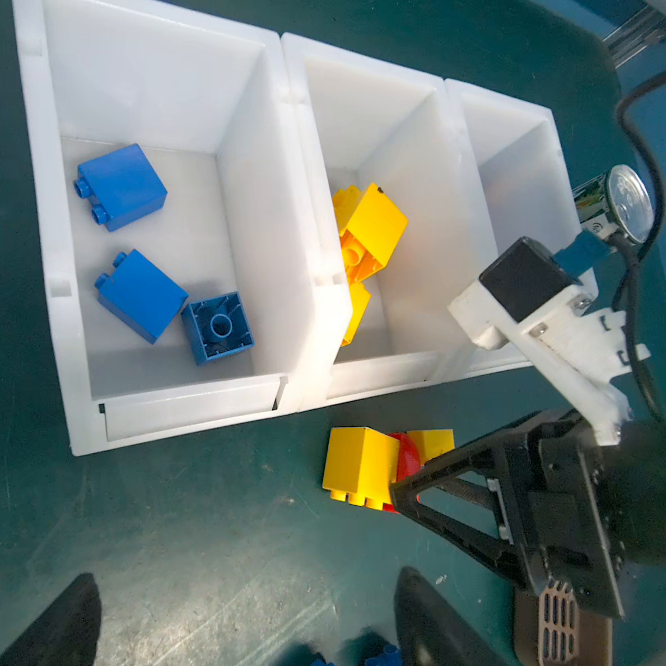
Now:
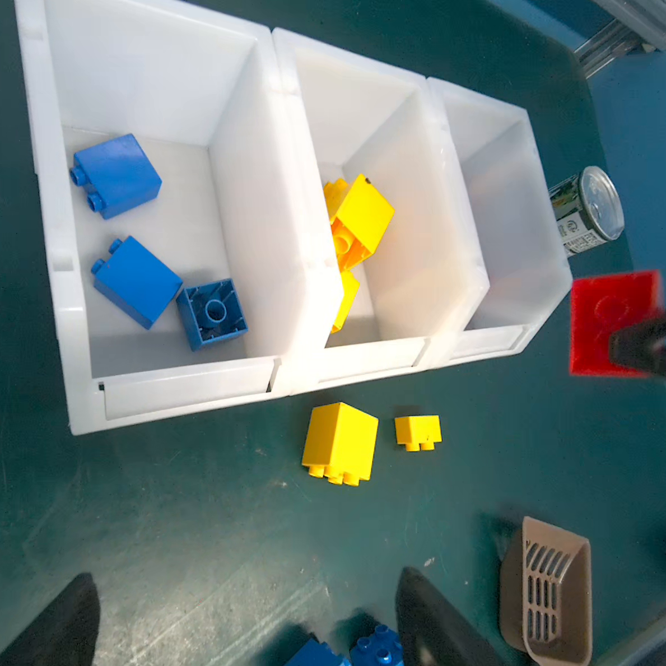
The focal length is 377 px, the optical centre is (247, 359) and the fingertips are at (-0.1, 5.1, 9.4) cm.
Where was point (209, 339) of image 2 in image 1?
[214, 355]
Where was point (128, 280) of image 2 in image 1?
[132, 295]
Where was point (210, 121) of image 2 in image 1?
[219, 129]
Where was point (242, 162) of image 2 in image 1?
[249, 172]
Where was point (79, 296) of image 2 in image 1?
[76, 320]
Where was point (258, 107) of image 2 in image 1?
[266, 116]
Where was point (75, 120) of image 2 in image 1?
[79, 131]
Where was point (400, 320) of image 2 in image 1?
[413, 332]
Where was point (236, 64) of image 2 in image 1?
[243, 71]
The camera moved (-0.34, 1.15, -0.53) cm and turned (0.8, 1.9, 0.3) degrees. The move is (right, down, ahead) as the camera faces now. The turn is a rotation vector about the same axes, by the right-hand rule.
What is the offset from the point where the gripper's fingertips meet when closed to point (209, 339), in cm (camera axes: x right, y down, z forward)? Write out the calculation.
In image 1: (214, 355)
Lens distortion: small
With the camera's turn undone = (214, 355) rotated by (-0.8, -1.9, -0.3) degrees = (201, 360)
Parallax in y = 360 − 339 = 21 px
Pixels from centre = 360 − 359 = 1 px
Depth = (focal length × move down − pixels from centre × move ahead) / parallax = (377 × 1.15 − 1 × (-0.53)) / 21 = (433.55 − (-0.53)) / 21 = 434.08 / 21 = 20.7 cm
Right of the camera = (x − centre x) × depth / focal length = (209 − 247) × 20.7 / 377 = -2.1 cm
Down from the camera = (y − centre y) × depth / focal length = (339 − 359) × 20.7 / 377 = -1.1 cm
Offset = (right, down, depth) − fingertips = (-2.1, -1.1, 20.7) − (-0.1, 5.1, 9.4) = (-2.0, -6.2, 11.3) cm
Is that point where the fingertips would close? no
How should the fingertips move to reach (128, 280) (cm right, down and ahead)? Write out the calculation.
In image 1: (132, 295)
Lens distortion: small
With the camera's turn undone = (132, 295) rotated by (-0.8, -1.9, -0.3) degrees = (118, 300)
Parallax in y = 300 − 280 = 20 px
Pixels from centre = 300 − 359 = -59 px
Depth = (focal length × move down − pixels from centre × move ahead) / parallax = (377 × 1.15 − (-59) × (-0.53)) / 20 = (433.55 − 31.27) / 20 = 402.28 / 20 = 20.1 cm
Right of the camera ≈ -6.3 cm
Down from the camera ≈ -3.9 cm
Offset = (right, down, depth) − fingertips = (-6.3, -3.9, 20.1) − (-0.1, 5.1, 9.4) = (-6.2, -9.0, 10.7) cm
Is that point where the fingertips would close? no
